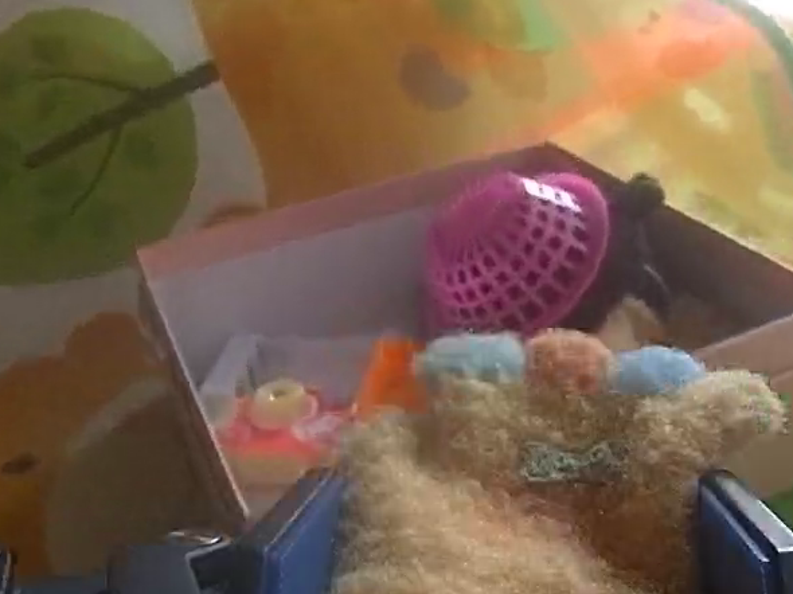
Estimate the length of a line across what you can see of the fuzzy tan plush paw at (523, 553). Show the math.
Real size ≈ 4.7 cm
Edges: (343, 522), (694, 583)
Apparent size = √((694 - 343)² + (583 - 522)²) = 356 px
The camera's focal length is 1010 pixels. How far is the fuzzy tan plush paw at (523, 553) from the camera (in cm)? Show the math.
Depth = focal length × real size / apparent size = 1010 × 4.7 / 356 = 13.3 cm
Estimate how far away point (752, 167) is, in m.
0.54
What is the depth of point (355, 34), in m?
0.53
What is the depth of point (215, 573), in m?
0.10
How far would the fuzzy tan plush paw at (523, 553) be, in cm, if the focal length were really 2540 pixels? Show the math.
Depth = focal length × real size / apparent size = 2540 × 4.7 / 356 = 33.5 cm
